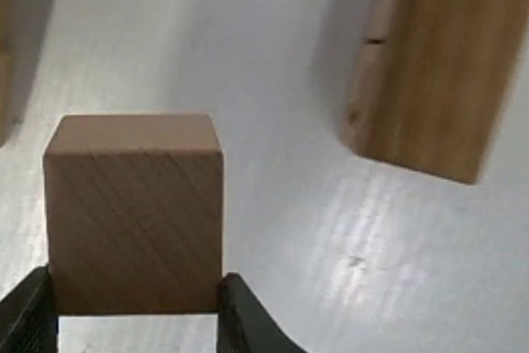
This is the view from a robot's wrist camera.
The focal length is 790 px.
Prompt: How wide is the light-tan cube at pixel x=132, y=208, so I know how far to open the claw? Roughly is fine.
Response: Around 3 cm.

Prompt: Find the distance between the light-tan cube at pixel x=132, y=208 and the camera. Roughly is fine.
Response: Around 14 cm.

